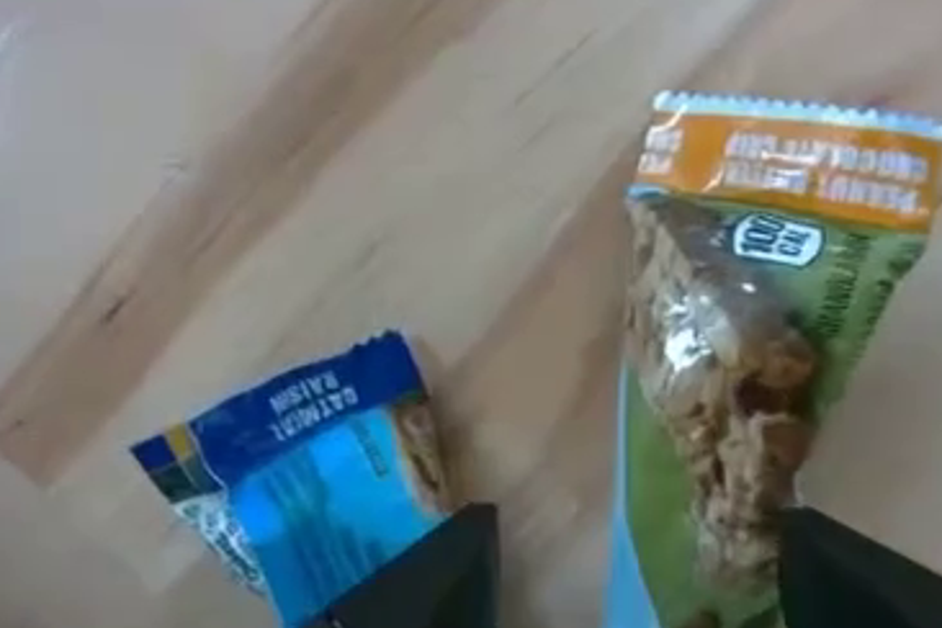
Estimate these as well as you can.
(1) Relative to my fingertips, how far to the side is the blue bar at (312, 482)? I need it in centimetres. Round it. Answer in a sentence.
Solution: The lateral move that lines the hand up with the blue bar at (312, 482) is 5 cm to the left.
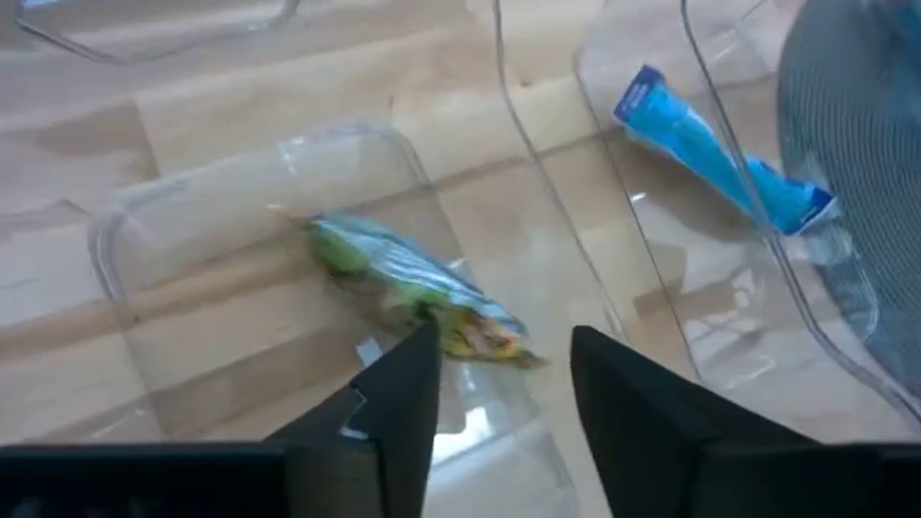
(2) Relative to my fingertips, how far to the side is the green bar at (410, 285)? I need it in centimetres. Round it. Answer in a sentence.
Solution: The lateral move that lines the hand up with the green bar at (410, 285) is 3 cm to the left.
